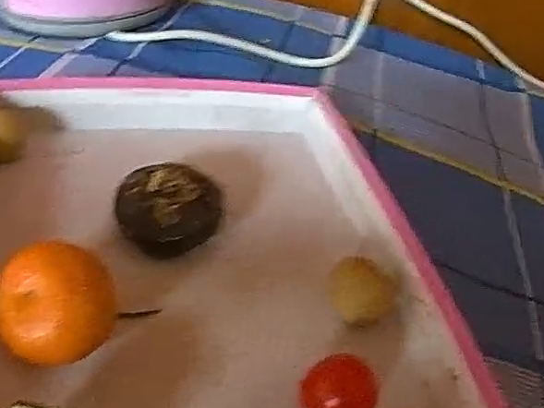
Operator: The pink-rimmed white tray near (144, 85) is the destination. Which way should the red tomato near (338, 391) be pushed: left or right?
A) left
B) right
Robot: A) left
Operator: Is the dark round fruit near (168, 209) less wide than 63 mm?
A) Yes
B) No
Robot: A) Yes
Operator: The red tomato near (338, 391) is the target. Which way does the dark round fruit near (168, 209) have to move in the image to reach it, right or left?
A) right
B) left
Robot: A) right
